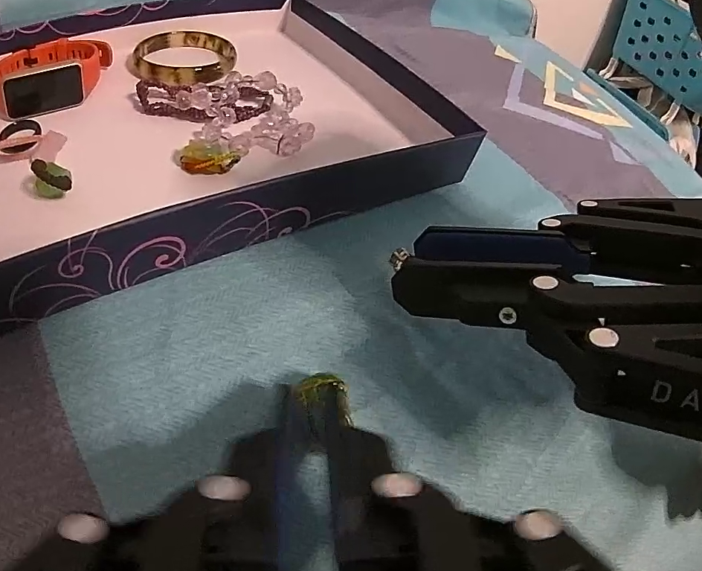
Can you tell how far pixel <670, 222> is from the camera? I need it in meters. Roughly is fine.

Approximately 0.14 meters.

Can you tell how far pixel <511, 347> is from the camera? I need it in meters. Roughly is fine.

Approximately 0.17 meters.

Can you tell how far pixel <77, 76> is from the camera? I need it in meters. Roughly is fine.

Approximately 0.17 meters.

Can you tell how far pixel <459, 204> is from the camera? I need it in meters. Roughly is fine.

Approximately 0.21 meters.

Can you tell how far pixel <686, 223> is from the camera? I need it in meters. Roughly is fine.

Approximately 0.14 meters.

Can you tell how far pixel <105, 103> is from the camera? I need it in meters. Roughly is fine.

Approximately 0.19 meters.

